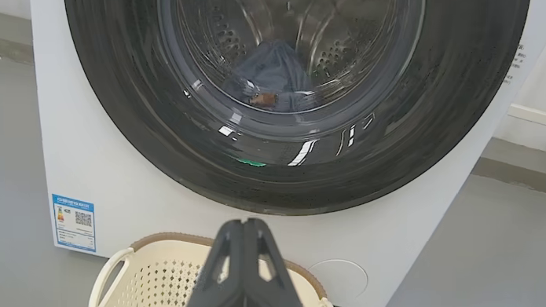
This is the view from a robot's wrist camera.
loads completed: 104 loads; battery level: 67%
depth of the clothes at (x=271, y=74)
49.1 centimetres
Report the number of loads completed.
104 loads
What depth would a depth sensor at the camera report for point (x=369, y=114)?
46.8 centimetres
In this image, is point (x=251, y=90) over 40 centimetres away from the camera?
yes
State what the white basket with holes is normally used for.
It is normally used for holding or carrying laundry.
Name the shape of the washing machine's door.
Round
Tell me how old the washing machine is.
The photo can't show how old the washing machine is.
